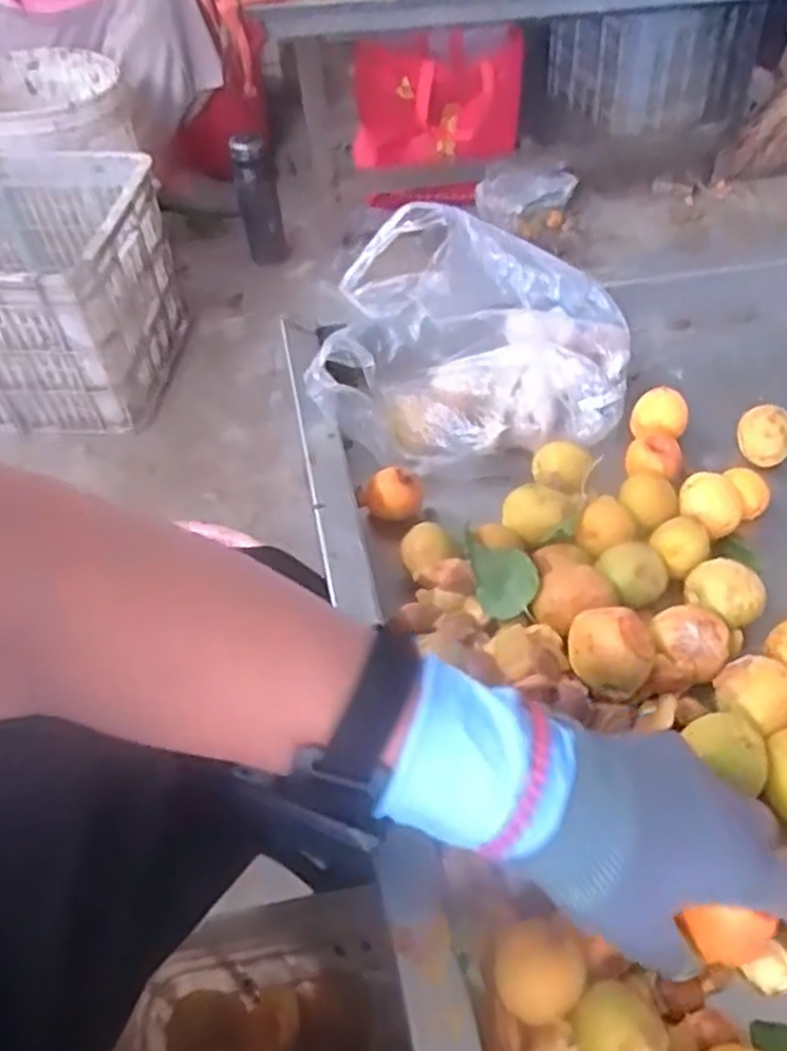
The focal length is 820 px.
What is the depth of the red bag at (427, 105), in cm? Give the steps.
Edge pixels: (353, 96), (521, 96)
Actual size ≈ 33.3 cm
Size in the image = 521 - 353 = 168 px
Distance from the camera = focal length · actual size / size in the image = 820 · 33.3 / 168 = 162.5 cm
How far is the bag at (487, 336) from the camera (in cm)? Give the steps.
Edge pixels: (306, 370), (627, 368)
Actual size ≈ 24.7 cm
Size in the image = √((627 - 306)² + (370 - 368)²) = 321 px
Distance from the camera = focal length · actual size / size in the image = 820 · 24.7 / 321 = 63.1 cm
